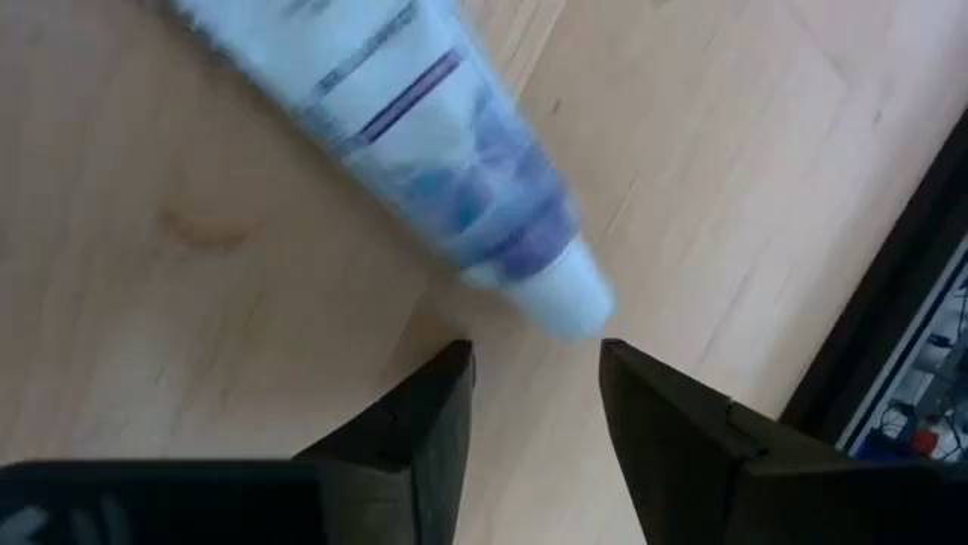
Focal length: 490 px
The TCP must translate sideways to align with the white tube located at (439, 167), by 1.8 centimetres left.
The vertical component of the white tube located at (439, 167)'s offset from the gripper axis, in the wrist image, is 4.5 centimetres up.
